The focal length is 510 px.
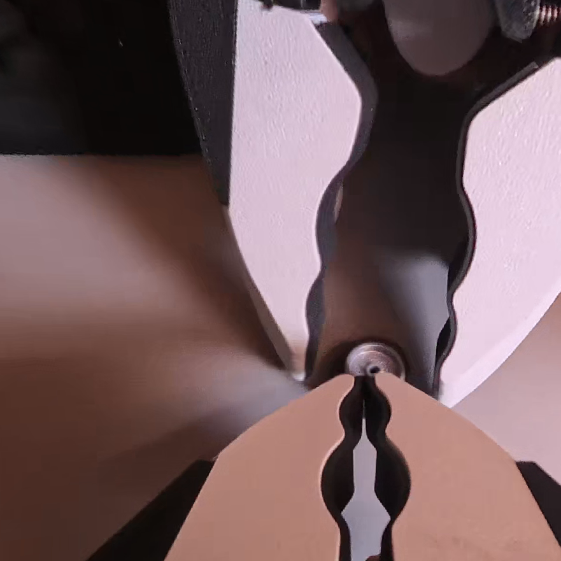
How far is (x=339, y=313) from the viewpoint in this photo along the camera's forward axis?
6.61 inches

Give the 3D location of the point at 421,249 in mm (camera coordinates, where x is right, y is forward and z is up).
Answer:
(47, 168, 8)

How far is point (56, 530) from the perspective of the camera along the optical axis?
0.166 meters

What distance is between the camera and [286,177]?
0.124 m

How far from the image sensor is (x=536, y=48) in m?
0.109

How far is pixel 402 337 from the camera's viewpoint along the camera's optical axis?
0.161m

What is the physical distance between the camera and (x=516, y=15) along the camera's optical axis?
0.099 meters

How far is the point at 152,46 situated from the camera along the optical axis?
0.182 metres

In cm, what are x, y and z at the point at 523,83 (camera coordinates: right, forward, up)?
(4.7, 10.2, 3.5)

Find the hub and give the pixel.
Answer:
[371, 360]

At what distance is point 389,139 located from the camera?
0.593 feet
